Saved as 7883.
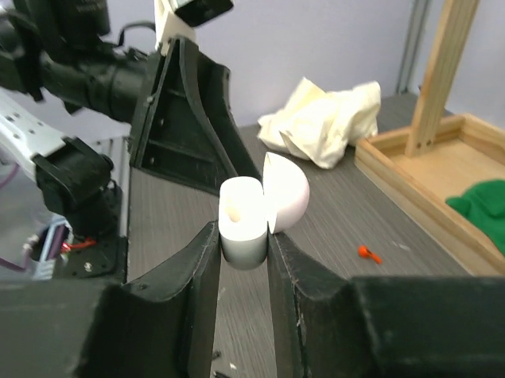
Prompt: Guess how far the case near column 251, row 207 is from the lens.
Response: approx. 5.4 inches

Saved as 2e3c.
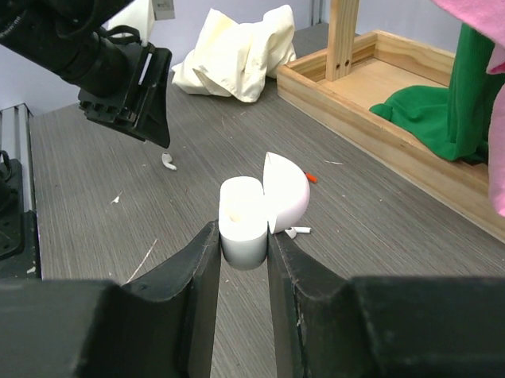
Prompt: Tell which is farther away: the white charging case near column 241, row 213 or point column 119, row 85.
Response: point column 119, row 85

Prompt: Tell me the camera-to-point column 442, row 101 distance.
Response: approx. 18.1 inches

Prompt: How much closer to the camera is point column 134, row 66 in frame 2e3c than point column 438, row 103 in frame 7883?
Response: 7.4 inches

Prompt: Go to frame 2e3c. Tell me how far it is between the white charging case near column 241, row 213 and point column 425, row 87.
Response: approx. 18.4 inches

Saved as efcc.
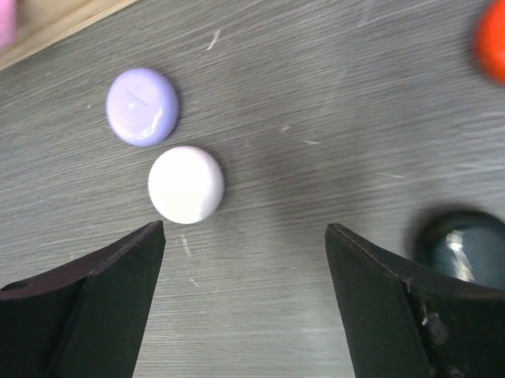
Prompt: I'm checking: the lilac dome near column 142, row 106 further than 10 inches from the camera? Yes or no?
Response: no

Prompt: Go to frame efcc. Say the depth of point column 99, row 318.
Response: approx. 3.4 inches

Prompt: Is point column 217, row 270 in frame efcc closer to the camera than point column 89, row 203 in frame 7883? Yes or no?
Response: yes

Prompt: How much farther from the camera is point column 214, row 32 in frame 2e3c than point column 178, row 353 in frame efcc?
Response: 12.5 inches

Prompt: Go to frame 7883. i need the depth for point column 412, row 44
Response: approx. 30.3 inches

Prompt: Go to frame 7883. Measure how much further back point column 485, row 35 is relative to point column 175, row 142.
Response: approx. 15.1 inches

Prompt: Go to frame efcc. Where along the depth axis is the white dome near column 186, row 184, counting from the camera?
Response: approx. 7.5 inches

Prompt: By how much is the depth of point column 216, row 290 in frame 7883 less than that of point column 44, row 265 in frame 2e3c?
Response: 8.7 inches

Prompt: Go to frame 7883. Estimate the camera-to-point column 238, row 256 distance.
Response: approx. 5.0 inches

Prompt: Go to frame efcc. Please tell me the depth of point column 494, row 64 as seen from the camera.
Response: approx. 5.8 inches

